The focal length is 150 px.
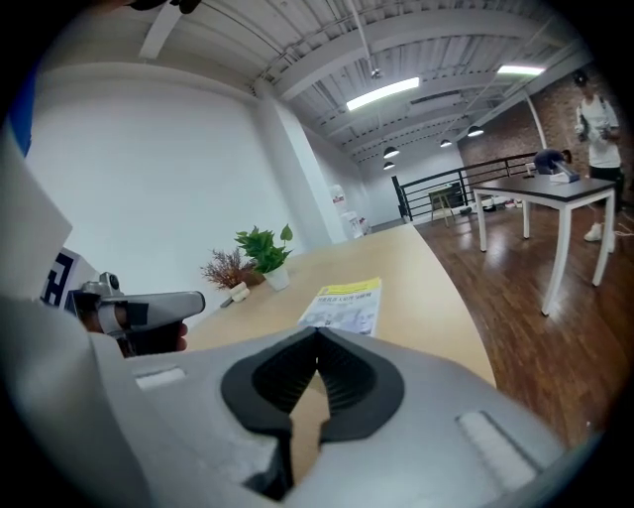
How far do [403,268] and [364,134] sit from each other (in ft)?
17.57

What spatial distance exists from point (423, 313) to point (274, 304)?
46.5 centimetres

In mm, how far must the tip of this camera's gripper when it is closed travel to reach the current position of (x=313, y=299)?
356

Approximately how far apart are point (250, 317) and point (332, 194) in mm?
2030

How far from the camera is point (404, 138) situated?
3.99m

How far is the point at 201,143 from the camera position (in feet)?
2.54

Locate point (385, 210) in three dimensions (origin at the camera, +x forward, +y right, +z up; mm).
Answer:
(5056, 2447, 1530)

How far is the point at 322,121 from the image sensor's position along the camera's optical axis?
2.74 m

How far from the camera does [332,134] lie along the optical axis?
9.681ft

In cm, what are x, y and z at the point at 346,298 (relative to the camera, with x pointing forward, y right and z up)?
(36.6, 7.0, -11.5)

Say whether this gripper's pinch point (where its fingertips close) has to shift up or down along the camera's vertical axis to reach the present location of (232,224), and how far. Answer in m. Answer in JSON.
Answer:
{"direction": "up", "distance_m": 0.247}

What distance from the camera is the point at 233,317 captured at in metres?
0.54

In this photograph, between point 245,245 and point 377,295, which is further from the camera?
point 245,245

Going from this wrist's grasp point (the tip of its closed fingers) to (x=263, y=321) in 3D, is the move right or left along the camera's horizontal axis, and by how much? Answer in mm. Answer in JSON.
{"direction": "left", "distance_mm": 168}

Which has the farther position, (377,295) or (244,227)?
(244,227)

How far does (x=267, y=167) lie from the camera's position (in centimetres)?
136.4

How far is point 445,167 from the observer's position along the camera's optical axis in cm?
372.7

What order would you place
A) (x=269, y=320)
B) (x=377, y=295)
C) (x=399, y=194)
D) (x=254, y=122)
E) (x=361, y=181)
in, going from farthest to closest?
(x=361, y=181), (x=399, y=194), (x=254, y=122), (x=269, y=320), (x=377, y=295)

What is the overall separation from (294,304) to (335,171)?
139.73 inches

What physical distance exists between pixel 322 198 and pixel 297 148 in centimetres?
64.1

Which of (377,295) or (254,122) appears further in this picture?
(254,122)

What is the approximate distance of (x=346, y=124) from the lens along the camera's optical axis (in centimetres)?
269.4

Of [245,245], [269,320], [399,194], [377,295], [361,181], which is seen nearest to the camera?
[377,295]

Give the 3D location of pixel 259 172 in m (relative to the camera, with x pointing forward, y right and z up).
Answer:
(1.245, -0.557, 0.756)

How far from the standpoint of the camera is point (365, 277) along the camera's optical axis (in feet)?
1.48

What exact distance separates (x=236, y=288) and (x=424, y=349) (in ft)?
2.47

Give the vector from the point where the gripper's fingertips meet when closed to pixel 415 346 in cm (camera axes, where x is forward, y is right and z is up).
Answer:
(7.7, 15.6, -9.2)
